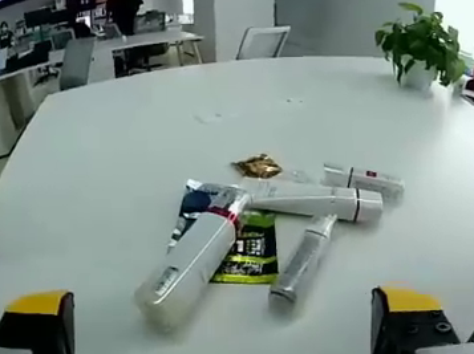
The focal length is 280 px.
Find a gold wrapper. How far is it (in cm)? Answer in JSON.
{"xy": [259, 163], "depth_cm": 44.3}
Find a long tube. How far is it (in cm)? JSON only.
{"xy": [319, 202], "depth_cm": 32.3}
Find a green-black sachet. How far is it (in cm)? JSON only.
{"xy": [247, 251], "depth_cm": 29.1}
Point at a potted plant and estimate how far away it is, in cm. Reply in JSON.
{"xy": [418, 48], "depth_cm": 76.1}
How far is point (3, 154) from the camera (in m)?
2.051
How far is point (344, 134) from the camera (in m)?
0.531
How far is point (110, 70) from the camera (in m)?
2.159
